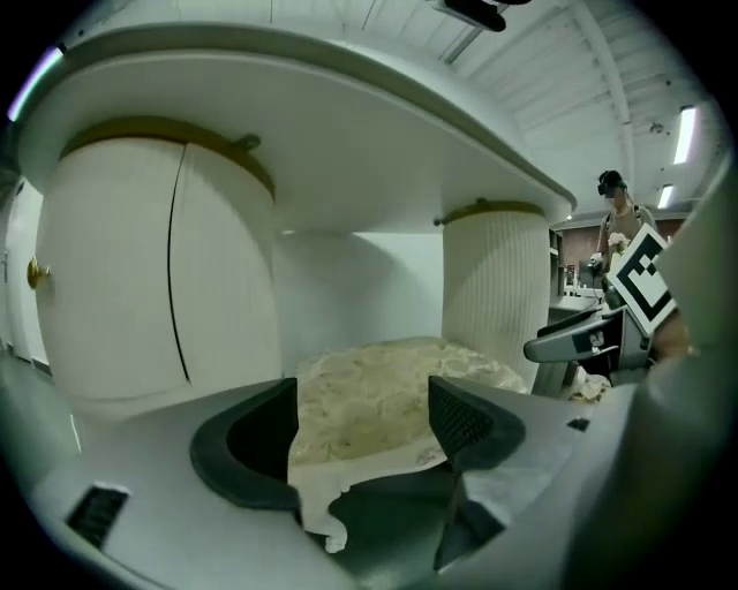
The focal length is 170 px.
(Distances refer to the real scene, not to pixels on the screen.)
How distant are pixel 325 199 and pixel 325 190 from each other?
3.9 cm

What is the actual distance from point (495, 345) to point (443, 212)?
333mm

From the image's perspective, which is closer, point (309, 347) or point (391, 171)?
point (391, 171)

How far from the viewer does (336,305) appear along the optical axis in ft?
2.009

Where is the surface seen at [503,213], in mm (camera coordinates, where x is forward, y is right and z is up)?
(290, 281, 168)

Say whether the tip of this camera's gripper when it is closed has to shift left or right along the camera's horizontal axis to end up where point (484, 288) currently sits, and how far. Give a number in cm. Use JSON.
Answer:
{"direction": "right", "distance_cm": 24.0}

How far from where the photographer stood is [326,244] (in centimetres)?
58.6

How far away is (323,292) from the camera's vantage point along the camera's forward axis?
0.596 metres

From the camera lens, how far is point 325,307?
0.602 m

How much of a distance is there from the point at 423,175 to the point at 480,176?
0.327 feet

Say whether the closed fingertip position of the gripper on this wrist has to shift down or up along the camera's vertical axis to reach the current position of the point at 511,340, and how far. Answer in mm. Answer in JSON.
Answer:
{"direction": "down", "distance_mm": 43}

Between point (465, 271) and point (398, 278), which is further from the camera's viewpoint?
point (398, 278)

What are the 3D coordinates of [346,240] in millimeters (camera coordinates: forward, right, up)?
(604, -77, 193)

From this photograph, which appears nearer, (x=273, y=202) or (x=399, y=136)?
(x=399, y=136)

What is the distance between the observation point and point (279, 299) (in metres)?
0.555

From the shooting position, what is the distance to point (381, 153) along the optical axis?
200 millimetres

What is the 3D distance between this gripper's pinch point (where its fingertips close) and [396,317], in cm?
58.1

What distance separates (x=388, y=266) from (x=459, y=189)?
399 mm

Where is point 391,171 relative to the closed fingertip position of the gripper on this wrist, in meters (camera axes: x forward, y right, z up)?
(0.132, 0.029, 0.249)

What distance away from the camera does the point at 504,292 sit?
304mm

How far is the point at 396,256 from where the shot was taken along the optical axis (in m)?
0.661

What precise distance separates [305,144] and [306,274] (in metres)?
0.443

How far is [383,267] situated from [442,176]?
41.9cm

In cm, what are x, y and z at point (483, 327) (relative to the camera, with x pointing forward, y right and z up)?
(33.3, 25.0, -7.3)

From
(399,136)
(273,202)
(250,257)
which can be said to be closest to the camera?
(399,136)

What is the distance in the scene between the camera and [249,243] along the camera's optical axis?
20.9 cm

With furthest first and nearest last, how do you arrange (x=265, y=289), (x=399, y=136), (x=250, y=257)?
(x=265, y=289) > (x=250, y=257) > (x=399, y=136)
